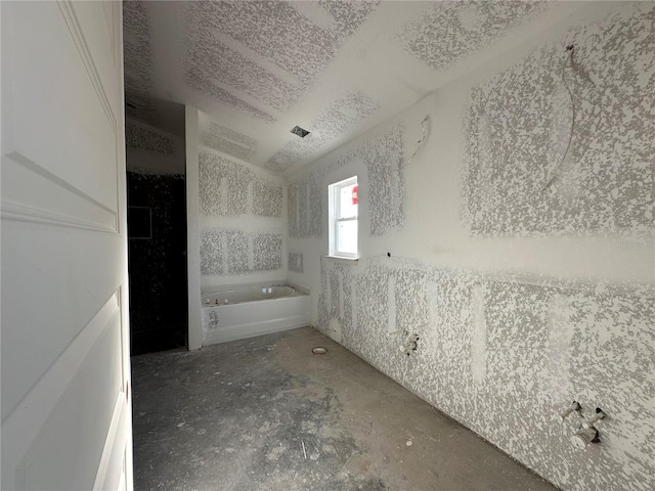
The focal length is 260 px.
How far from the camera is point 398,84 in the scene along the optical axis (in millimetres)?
1804

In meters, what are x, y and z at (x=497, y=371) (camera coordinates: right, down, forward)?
(1.00, 0.74, 1.50)

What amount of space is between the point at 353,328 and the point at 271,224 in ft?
7.42

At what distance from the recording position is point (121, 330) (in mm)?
948

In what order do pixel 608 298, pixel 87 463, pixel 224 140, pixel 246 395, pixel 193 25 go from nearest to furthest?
1. pixel 87 463
2. pixel 608 298
3. pixel 193 25
4. pixel 246 395
5. pixel 224 140

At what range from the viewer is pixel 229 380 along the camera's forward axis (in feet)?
7.45

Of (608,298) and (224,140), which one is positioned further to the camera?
(224,140)

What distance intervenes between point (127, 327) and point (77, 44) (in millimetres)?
972

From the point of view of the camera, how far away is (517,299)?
1408mm

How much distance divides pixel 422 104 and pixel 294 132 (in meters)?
1.34

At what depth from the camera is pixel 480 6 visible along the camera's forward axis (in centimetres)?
120

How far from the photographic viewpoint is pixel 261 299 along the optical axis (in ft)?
12.8

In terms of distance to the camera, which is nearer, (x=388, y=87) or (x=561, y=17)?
(x=561, y=17)

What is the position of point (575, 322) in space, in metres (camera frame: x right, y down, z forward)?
(1.17, 0.36, 1.21)

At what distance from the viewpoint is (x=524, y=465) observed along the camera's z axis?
1.40 meters

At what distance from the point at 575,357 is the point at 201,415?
226 centimetres

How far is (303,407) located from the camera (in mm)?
1896

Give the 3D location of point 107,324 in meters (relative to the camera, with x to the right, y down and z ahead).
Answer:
(-0.61, 0.22, 0.72)

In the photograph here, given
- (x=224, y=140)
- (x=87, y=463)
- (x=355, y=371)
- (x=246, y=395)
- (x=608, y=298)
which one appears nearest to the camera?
(x=87, y=463)

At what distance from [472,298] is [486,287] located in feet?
0.39

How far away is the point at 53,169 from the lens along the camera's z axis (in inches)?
14.7

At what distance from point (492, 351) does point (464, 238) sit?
27.3 inches

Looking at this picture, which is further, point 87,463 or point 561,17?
point 561,17
